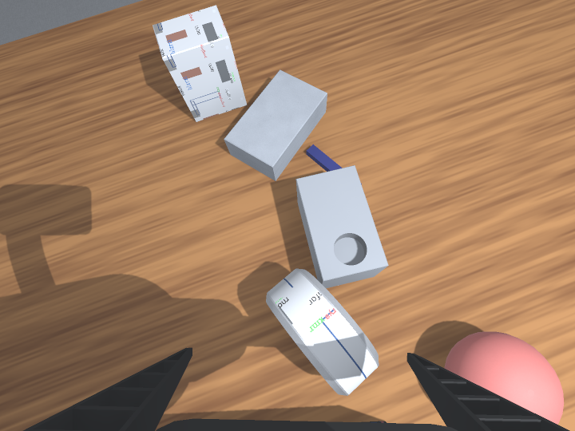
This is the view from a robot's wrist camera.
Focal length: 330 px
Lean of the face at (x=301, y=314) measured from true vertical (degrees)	70
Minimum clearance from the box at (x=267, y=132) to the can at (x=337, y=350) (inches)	4
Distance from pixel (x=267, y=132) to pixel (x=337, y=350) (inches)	8
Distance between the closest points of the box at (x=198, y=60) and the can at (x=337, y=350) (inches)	7
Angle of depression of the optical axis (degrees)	71
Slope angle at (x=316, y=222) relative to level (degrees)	0
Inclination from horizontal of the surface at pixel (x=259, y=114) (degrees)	0
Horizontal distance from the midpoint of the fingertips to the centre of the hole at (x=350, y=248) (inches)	3
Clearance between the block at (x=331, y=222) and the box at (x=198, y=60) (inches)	5
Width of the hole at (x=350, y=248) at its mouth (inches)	1
